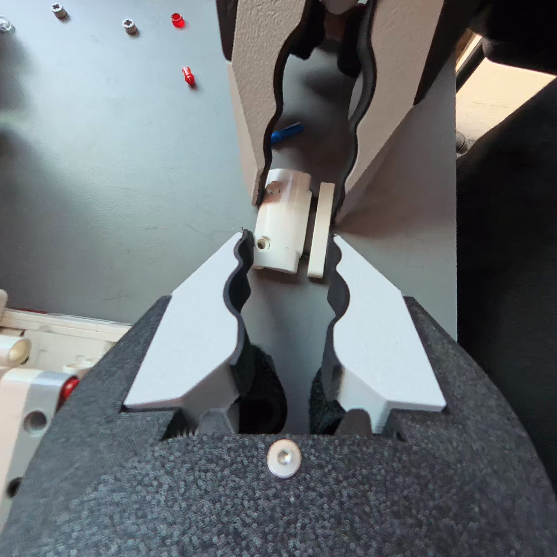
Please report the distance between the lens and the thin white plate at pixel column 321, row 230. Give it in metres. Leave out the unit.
0.149
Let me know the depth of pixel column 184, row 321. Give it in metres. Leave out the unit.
0.086
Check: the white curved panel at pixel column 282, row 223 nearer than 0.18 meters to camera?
yes
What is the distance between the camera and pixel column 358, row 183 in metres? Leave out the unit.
0.133
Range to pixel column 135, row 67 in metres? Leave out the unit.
0.171
